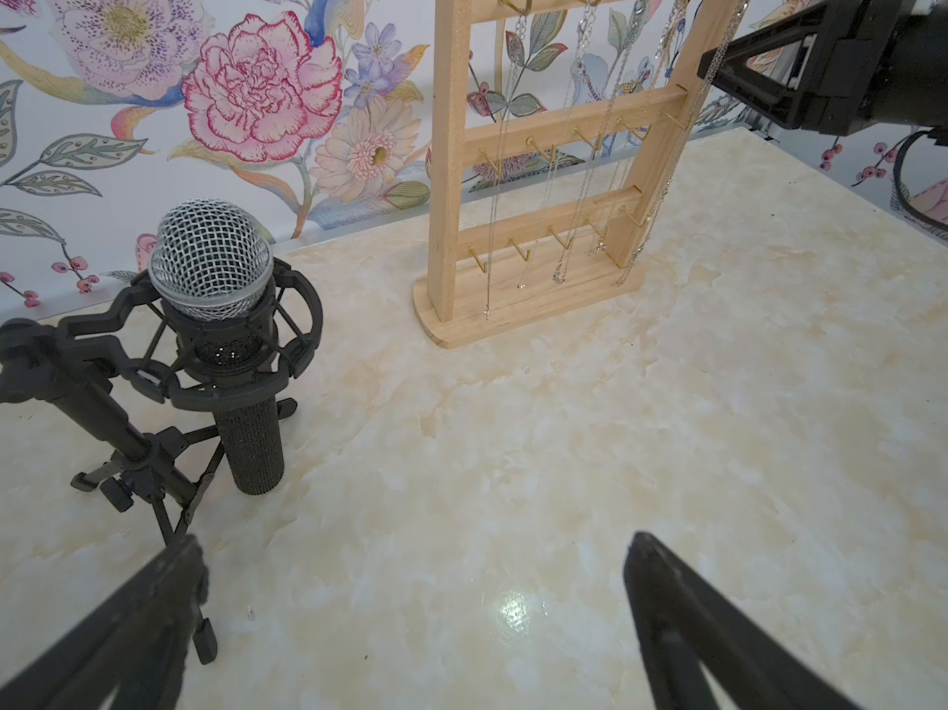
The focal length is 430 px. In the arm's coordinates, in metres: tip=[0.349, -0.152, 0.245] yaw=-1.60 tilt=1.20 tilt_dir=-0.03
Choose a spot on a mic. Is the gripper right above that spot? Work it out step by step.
Mic: pixel (209, 259)
Where the gripper would land: (423, 668)
Error right in the picture ≈ -0.086 m
Error up in the picture ≈ 0.110 m
Picture right, in the arm's axes = (cos(yaw), sin(yaw)) = (cos(-1.60), sin(-1.60)) = (-0.029, -1.000)
Picture up, in the arm's axes = (-sin(yaw), cos(yaw)) = (1.000, -0.029)
Move = error right × picture right + error up × picture up = -0.086 × (-0.029, -1.000) + 0.110 × (1.000, -0.029) = (0.112, 0.083) m
Goal = tip + move = (0.349, -0.152) + (0.112, 0.083) = (0.461, -0.069) m
Distance to move = √(0.112² + 0.083²) = 0.139 m
Lined up (within 0.02 m)? 0.139 ≥ 0.02, so no
